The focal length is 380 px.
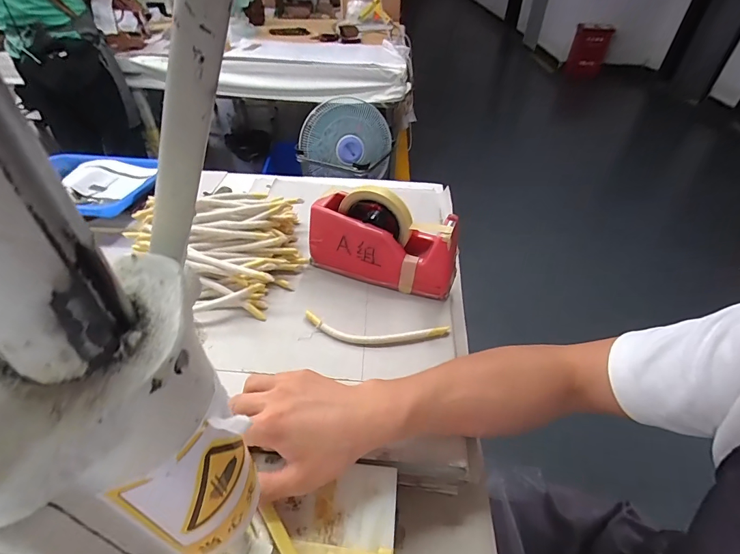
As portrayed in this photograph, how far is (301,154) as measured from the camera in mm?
1594

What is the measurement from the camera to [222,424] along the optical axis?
0.448ft

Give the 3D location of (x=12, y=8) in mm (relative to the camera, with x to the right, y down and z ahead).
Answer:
(-1158, -871, 1234)

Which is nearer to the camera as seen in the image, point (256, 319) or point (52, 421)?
point (52, 421)

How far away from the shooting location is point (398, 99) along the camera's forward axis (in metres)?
1.67

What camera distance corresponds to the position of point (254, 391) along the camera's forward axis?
0.34 meters

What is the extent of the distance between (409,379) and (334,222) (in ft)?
0.75

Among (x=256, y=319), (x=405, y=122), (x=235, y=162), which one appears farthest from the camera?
(x=235, y=162)

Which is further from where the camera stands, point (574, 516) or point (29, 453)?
point (574, 516)

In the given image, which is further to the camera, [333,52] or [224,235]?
[333,52]

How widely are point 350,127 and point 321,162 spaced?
0.20 m

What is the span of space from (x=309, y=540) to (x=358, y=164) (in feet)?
4.50

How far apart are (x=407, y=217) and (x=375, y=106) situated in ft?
4.31

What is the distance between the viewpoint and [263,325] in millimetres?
473

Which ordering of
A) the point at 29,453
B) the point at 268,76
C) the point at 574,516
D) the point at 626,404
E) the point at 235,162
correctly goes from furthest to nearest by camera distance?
the point at 235,162, the point at 268,76, the point at 574,516, the point at 626,404, the point at 29,453

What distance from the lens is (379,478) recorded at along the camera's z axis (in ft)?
1.12

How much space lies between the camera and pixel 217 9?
122 millimetres

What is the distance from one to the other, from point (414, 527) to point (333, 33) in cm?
206.4

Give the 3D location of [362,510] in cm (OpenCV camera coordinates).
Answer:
(-0.6, 19.7, 32.1)

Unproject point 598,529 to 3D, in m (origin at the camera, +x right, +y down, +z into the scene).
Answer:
(0.303, 0.335, 0.505)

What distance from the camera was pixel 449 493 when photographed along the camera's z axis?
1.264 ft

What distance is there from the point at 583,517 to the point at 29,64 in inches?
79.46

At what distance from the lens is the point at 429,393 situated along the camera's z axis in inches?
13.48
